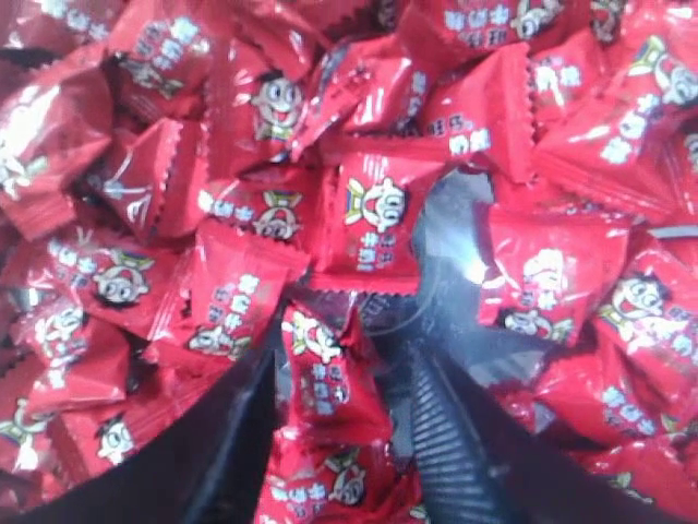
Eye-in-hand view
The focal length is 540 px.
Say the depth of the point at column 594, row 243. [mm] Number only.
123

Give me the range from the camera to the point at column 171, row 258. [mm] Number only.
141

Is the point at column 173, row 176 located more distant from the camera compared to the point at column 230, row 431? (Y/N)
Y.

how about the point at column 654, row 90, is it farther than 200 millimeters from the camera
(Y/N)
N.

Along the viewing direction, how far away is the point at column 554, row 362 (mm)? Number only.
141

